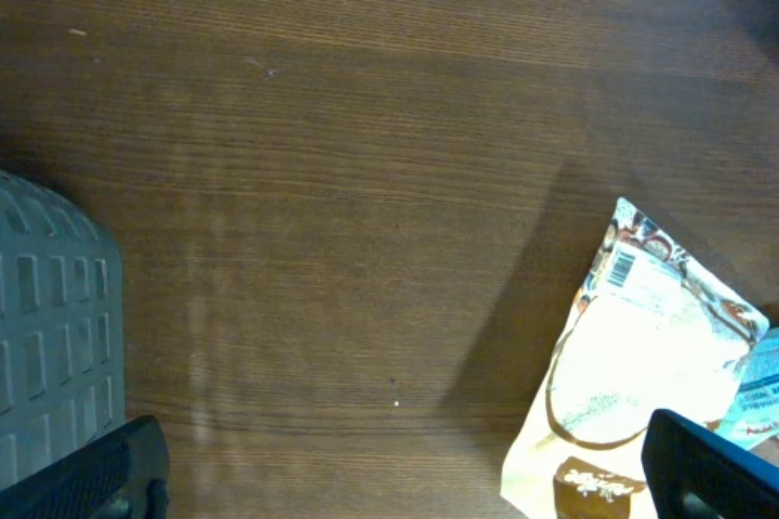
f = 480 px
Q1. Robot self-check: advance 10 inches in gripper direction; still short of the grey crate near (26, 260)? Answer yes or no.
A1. No.

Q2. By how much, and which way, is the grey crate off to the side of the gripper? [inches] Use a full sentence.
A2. The left-right offset of the grey crate with respect to the end effector is 6.7 inches left.

